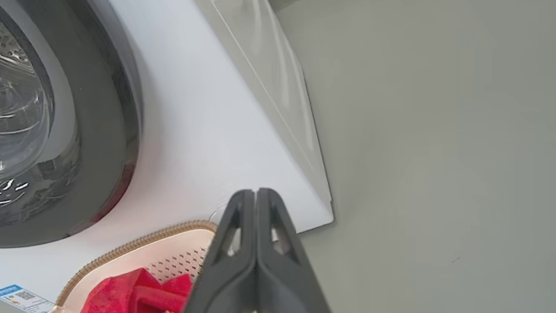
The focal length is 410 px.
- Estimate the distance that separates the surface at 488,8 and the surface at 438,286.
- 57.0 centimetres.
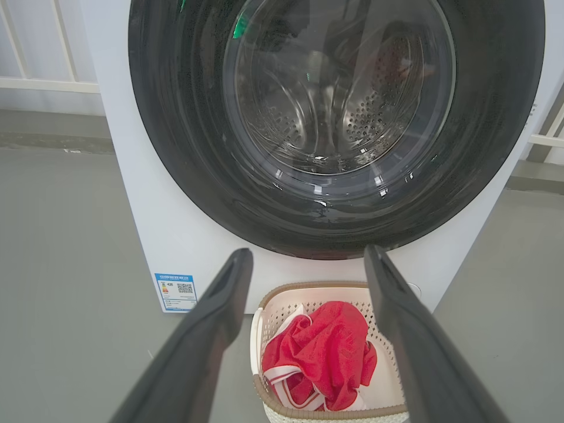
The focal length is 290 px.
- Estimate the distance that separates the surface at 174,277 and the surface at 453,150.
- 52.7 centimetres.
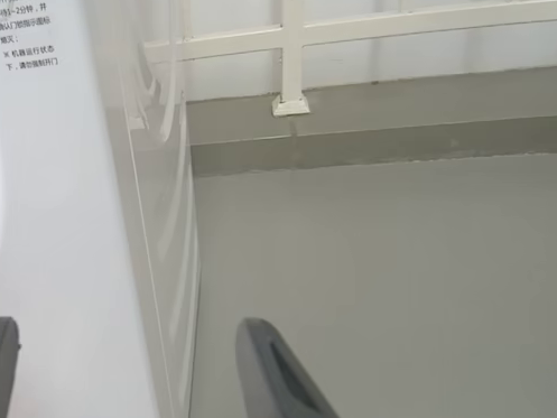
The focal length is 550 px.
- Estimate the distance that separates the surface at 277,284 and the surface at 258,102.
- 62.7 centimetres.
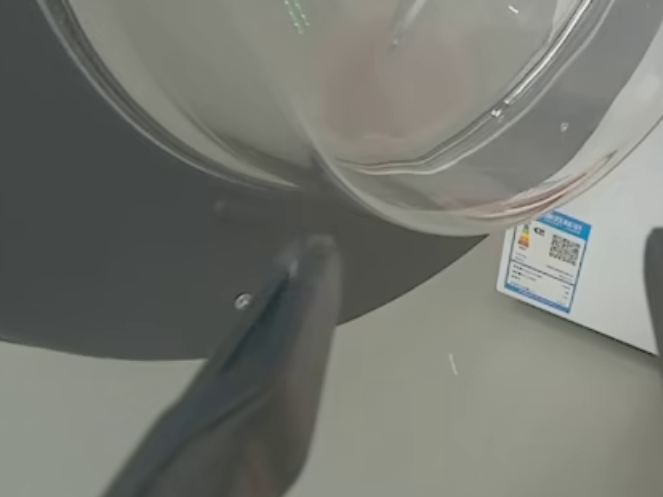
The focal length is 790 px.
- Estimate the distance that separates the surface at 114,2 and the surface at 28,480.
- 46.0 centimetres.
